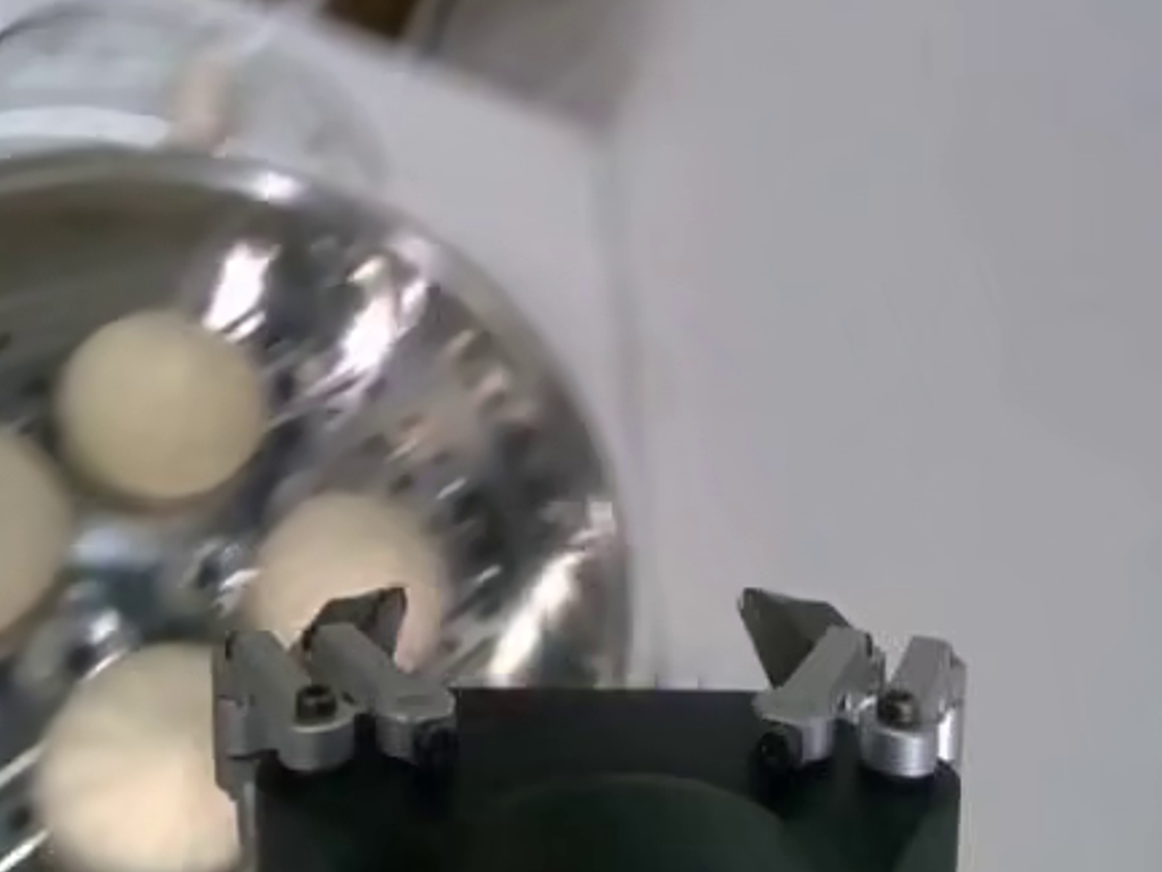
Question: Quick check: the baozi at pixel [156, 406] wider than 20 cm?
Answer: No.

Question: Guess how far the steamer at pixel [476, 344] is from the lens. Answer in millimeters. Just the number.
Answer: 382

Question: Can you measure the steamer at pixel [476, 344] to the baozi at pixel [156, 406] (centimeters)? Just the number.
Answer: 13.1

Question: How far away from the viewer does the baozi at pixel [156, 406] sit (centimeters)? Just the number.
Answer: 32.2

